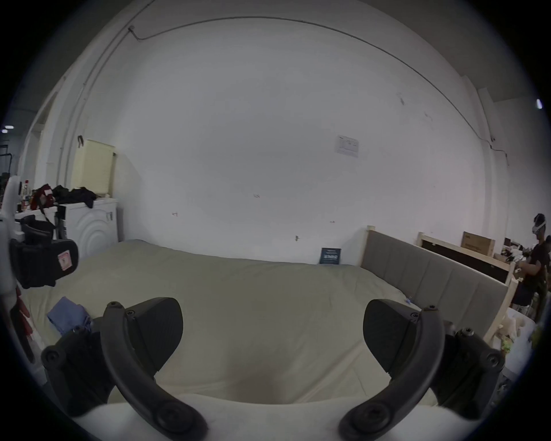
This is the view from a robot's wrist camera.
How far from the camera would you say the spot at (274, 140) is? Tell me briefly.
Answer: 1.12 m.
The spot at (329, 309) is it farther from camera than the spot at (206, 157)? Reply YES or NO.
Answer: NO.
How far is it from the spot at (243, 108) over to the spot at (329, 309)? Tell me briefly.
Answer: Estimated: 1.43 m.
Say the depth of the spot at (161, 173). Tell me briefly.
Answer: 1.07 m, roughly.
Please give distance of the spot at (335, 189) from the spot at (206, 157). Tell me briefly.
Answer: Just about 1.01 m.
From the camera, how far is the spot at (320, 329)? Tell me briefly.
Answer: I'd estimate 0.51 m.
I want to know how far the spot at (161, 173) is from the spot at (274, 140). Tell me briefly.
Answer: Estimated: 0.94 m.
